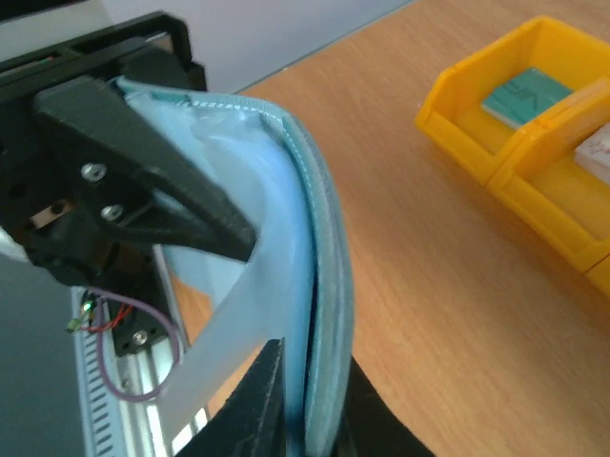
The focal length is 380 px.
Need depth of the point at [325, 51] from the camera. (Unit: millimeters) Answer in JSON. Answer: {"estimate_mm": 606}
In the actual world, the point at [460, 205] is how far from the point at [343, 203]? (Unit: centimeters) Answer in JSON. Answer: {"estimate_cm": 13.3}
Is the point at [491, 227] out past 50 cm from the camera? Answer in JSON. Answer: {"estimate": false}
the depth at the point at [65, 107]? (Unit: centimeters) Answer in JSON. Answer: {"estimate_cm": 11.2}
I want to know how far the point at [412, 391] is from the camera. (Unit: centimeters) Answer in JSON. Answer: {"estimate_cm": 34.0}
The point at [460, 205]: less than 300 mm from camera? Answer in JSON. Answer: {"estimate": false}
